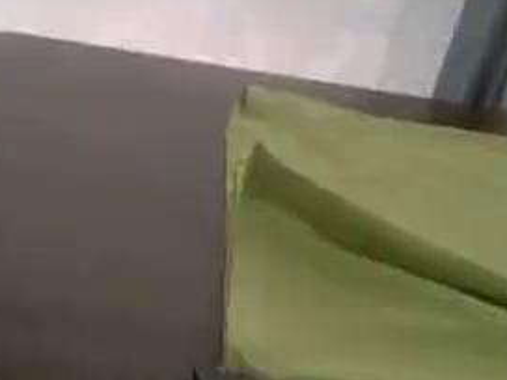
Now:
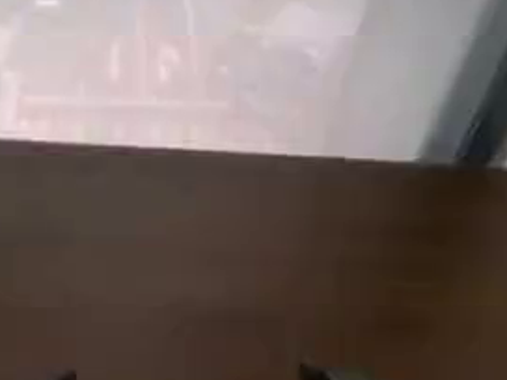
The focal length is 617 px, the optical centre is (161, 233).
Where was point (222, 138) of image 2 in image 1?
hidden
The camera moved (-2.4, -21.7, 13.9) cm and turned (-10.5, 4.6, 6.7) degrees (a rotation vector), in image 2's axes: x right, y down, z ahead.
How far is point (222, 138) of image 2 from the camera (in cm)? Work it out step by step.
Same point in image 1: hidden, so can't triangulate
Depth: about 58.8 cm
